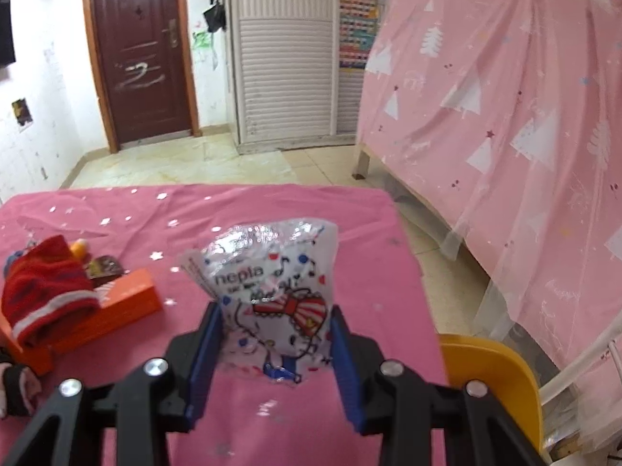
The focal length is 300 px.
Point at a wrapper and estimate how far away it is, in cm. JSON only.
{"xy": [273, 304], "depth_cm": 10.7}
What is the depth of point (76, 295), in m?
0.15
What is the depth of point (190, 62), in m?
2.12
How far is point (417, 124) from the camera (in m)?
1.19
